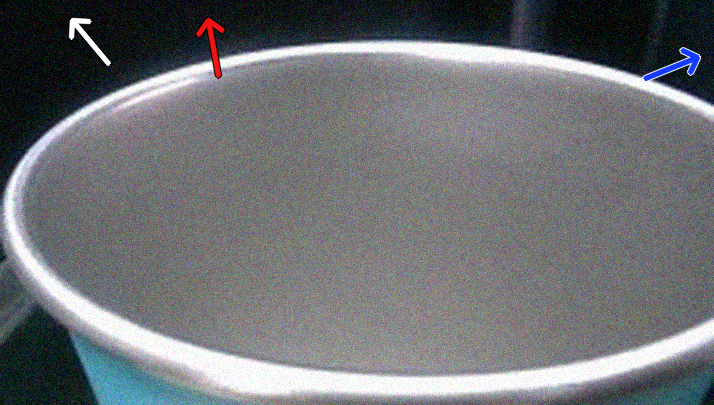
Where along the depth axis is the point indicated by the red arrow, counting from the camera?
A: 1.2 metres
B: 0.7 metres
A

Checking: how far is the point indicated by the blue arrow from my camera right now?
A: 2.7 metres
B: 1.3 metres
B

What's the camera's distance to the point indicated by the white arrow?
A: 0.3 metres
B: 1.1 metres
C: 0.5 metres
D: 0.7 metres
B

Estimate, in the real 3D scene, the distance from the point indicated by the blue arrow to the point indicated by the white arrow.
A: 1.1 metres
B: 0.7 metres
A

